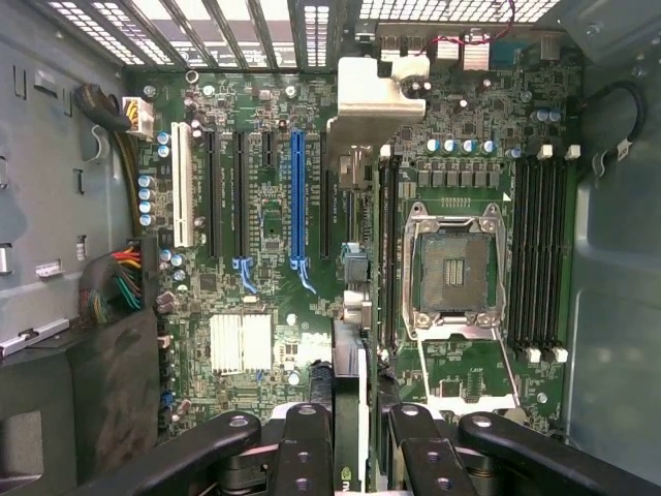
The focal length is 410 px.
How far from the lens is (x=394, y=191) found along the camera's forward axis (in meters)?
0.295

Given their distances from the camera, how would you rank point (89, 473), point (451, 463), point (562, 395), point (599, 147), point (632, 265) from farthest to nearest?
point (562, 395) → point (599, 147) → point (632, 265) → point (89, 473) → point (451, 463)

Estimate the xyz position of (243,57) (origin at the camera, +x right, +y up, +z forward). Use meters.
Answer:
(-0.056, 0.127, 0.263)

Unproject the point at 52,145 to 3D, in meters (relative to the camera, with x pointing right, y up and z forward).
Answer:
(-0.146, 0.057, 0.212)

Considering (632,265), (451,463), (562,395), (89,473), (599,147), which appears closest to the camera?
(451,463)

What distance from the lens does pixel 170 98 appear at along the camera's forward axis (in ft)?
0.943

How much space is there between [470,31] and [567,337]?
23.3 cm

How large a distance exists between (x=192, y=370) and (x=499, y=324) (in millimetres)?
234

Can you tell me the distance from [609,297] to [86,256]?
13.17 inches

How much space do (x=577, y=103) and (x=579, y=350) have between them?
18.0 cm

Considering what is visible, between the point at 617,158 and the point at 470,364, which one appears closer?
the point at 617,158

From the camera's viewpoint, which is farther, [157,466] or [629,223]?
[629,223]

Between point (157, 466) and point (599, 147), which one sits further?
point (599, 147)

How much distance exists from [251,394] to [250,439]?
23.0cm

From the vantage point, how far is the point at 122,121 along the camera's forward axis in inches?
9.61

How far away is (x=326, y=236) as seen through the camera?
0.294 meters

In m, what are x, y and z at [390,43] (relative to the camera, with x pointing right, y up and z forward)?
(0.041, 0.141, 0.273)

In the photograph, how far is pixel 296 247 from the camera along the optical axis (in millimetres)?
292

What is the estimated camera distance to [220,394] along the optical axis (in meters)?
0.308

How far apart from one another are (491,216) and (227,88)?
0.213 m

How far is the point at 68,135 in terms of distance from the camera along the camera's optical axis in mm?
225

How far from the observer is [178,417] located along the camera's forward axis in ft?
0.989

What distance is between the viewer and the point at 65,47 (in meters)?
0.220
